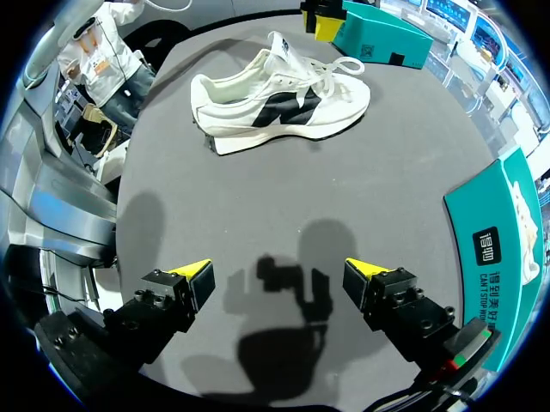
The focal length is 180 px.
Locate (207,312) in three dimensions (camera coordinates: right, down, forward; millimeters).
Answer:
(-98, 158, 201)

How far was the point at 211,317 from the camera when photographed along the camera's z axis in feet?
0.65

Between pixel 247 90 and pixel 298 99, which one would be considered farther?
pixel 247 90

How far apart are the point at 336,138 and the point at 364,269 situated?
0.766 ft

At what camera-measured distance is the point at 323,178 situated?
253 millimetres

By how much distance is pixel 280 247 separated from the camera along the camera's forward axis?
22.5 centimetres

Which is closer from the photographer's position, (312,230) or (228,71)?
(312,230)

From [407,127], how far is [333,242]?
0.27 metres

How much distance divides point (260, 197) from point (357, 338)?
0.790 feet

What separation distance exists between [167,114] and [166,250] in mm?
315

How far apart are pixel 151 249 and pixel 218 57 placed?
0.55 metres

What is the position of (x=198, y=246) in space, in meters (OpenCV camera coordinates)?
(-0.113, 0.070, 0.234)

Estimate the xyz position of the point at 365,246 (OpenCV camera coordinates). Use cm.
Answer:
(11.4, 6.5, 21.4)

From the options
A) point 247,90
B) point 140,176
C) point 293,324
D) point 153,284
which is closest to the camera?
point 153,284

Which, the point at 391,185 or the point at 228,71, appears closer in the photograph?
the point at 391,185

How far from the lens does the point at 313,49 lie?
1.289 ft

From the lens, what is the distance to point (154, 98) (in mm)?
386

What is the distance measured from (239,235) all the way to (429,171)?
1.093 ft

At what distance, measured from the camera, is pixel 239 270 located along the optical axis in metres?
0.22

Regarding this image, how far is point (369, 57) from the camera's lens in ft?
1.11

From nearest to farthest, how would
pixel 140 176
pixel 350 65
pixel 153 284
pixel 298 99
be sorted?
pixel 153 284 < pixel 298 99 < pixel 140 176 < pixel 350 65

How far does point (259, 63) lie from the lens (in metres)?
0.21

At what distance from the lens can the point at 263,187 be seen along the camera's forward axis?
0.26 meters
